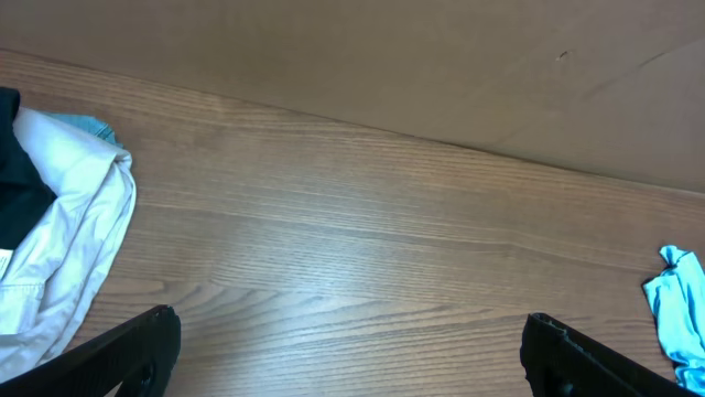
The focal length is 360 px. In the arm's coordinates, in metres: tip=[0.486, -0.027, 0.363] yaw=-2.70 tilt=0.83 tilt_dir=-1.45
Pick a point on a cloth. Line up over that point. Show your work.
Cloth: at (52, 280)
Where the gripper would land: (251, 317)
Offset right in the image ~ -0.194 m
Offset up in the image ~ 0.032 m
Image right, in the arm's axes = (cos(yaw), sin(yaw)) = (cos(-2.70), sin(-2.70)) = (-0.904, -0.427)
Image up, in the arm's axes = (-sin(yaw), cos(yaw)) = (0.427, -0.904)
Move = offset right * image right + offset up * image up = -0.194 * (-0.904, -0.427) + 0.032 * (0.427, -0.904) = (0.189, 0.054) m
Goal = tip + move = (0.486, -0.027) + (0.189, 0.054) = (0.675, 0.027) m
Length of the move = sqrt(0.189**2 + 0.054**2) = 0.197 m
Lined up before the move (within 0.02 m)? 0.197 >= 0.02, so no
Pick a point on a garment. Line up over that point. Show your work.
Garment: at (28, 197)
Where the gripper would land: (251, 317)
Offset right in the image ~ -0.206 m
Offset up in the image ~ 0.097 m
Image right, in the arm's axes = (cos(yaw), sin(yaw)) = (cos(-2.70), sin(-2.70)) = (-0.904, -0.427)
Image up, in the arm's axes = (-sin(yaw), cos(yaw)) = (0.427, -0.904)
Move = offset right * image right + offset up * image up = -0.206 * (-0.904, -0.427) + 0.097 * (0.427, -0.904) = (0.228, 0.000) m
Goal = tip + move = (0.486, -0.027) + (0.228, 0.000) = (0.714, -0.027) m
Length of the move = sqrt(0.228**2 + 0.000**2) = 0.228 m
Lined up before the move (within 0.02 m)? 0.228 >= 0.02, so no
